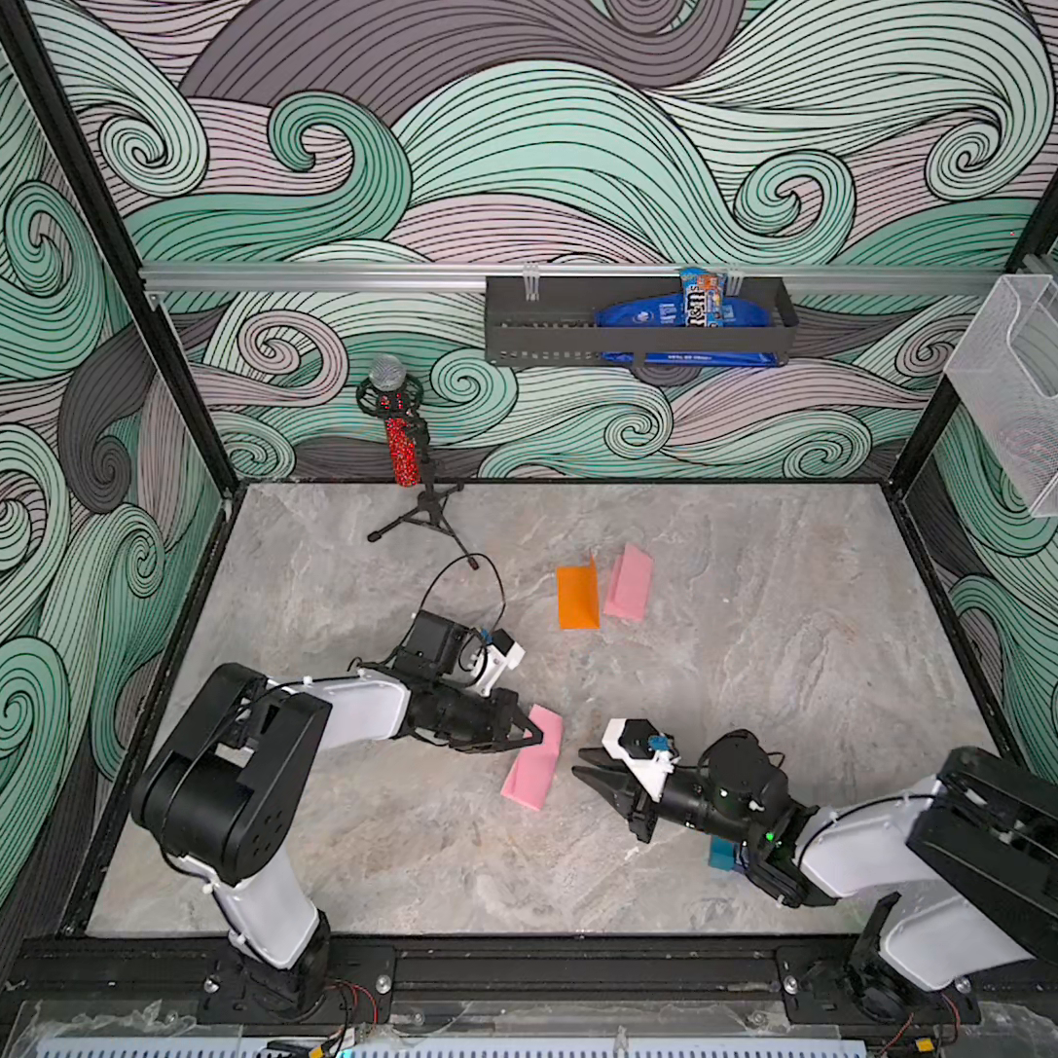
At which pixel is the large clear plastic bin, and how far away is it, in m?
(1036, 385), 0.801 m
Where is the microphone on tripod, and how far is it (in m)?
(389, 392), 1.003 m
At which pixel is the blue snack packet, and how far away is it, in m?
(703, 304), 0.917 m
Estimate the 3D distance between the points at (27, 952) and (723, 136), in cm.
122.4
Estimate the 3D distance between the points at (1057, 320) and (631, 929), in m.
0.89
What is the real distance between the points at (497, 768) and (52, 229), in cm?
84.3
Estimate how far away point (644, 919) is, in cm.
79.5
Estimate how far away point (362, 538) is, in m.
1.16
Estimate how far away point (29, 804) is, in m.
0.79
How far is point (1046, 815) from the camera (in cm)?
47.0
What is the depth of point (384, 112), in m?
0.83
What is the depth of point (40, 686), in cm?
80.7
